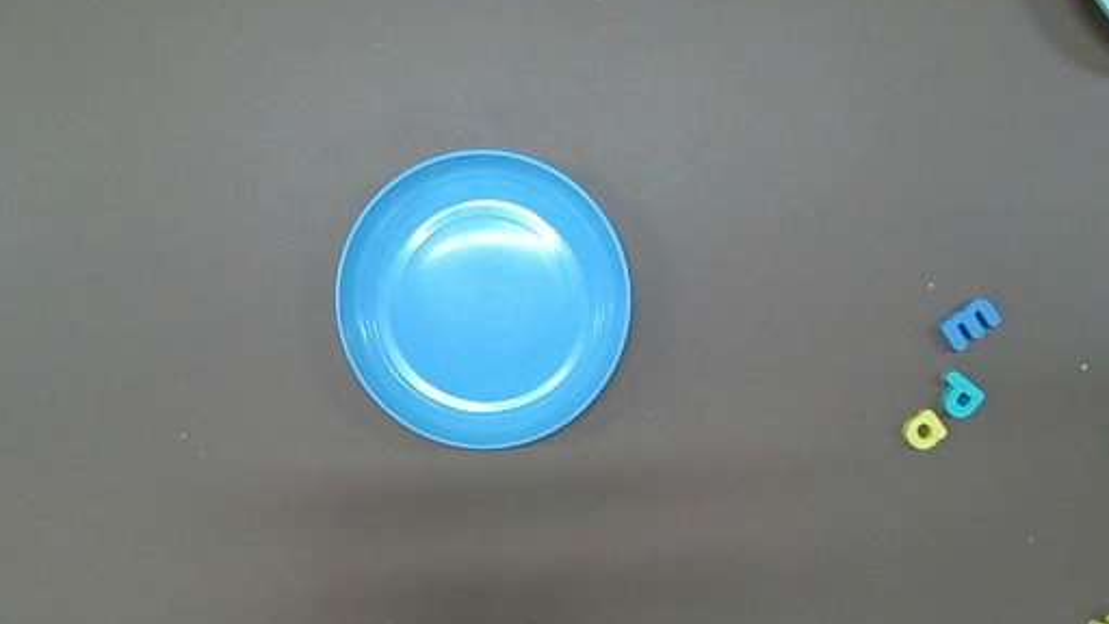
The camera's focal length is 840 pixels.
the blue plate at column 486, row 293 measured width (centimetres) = 19.4
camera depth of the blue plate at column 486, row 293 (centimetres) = 57.4
